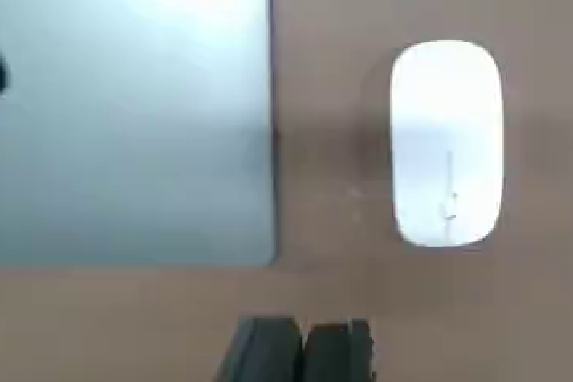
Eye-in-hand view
### The white mouse width?
0.059 m

### How far is the white mouse from me, looking through this camera?
0.327 m

